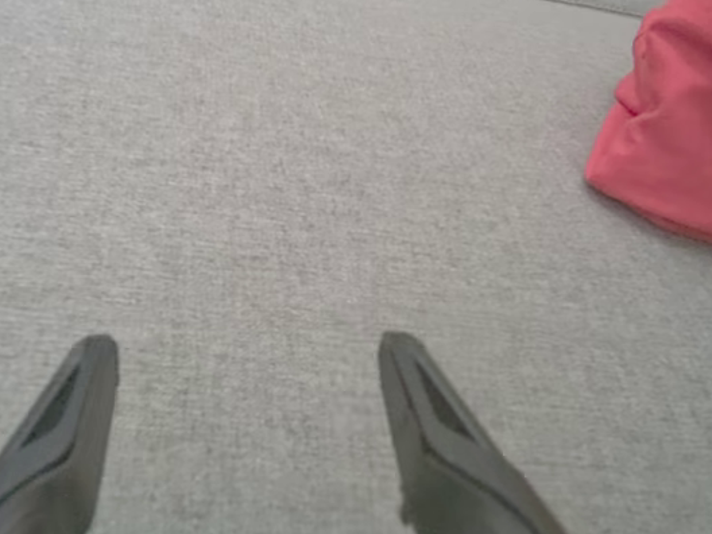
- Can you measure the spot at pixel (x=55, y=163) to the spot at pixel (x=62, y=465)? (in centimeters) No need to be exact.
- 12 cm.
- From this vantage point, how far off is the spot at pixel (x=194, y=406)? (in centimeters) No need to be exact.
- 13 cm.
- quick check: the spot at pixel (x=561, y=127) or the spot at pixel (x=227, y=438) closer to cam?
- The spot at pixel (x=227, y=438).
